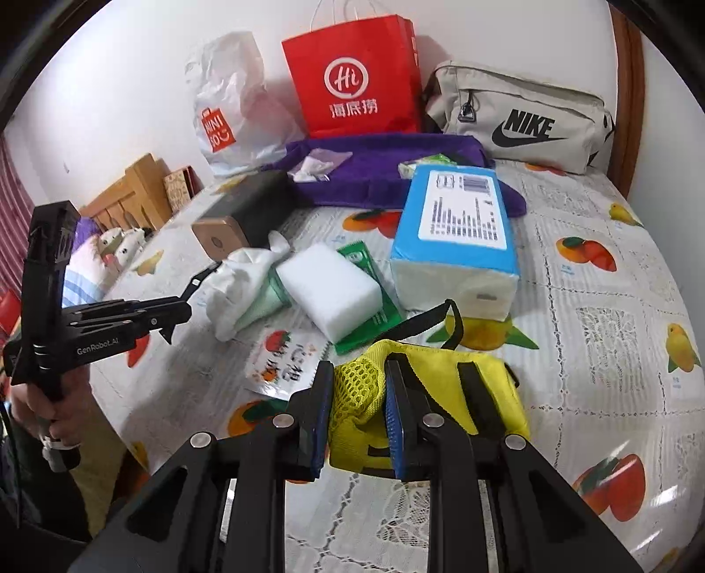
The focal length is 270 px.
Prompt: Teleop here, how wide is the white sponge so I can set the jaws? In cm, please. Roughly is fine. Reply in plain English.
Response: Roughly 5 centimetres.

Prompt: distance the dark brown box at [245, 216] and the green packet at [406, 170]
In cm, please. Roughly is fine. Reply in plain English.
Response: They're about 21 centimetres apart.

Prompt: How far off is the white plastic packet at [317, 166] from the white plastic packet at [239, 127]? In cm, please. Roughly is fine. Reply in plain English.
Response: Approximately 20 centimetres.

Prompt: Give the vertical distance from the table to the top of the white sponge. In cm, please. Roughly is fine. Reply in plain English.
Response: It reaches 4 centimetres.

